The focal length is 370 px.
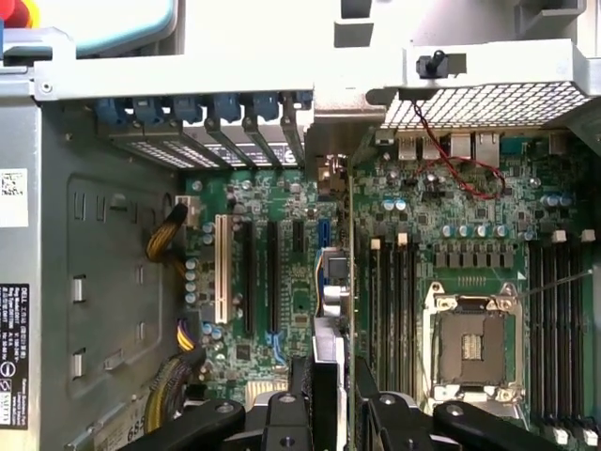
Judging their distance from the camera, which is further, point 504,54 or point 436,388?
point 436,388

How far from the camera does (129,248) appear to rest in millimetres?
238

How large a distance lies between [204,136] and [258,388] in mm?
201

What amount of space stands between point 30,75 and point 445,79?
0.18 meters

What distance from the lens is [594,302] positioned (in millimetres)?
283

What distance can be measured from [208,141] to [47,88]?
0.279 feet

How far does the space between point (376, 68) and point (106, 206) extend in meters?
0.17

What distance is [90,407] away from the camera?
0.20 meters

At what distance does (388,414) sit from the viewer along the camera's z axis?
9.0 cm

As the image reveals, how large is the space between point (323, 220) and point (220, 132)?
12.3cm

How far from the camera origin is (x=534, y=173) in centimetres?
28.9

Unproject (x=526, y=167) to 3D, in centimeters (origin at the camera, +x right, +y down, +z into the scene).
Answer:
(17.9, -4.9, 28.9)

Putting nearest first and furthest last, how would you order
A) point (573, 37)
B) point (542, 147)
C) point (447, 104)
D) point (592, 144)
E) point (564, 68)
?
1. point (564, 68)
2. point (447, 104)
3. point (592, 144)
4. point (542, 147)
5. point (573, 37)

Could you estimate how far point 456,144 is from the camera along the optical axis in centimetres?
26.6

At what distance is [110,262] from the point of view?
8.53 inches

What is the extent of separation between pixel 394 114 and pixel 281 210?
0.12m

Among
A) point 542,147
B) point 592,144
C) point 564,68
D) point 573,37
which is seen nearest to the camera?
point 564,68

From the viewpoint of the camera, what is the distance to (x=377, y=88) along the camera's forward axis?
14.9 centimetres

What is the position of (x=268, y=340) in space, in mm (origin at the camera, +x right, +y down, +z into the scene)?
(-25, 87, 289)

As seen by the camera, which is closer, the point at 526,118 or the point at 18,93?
the point at 18,93

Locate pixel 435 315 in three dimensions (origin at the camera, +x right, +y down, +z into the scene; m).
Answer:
(0.107, 0.067, 0.291)

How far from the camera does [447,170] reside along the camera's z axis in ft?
0.96

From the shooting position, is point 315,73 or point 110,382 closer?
point 315,73
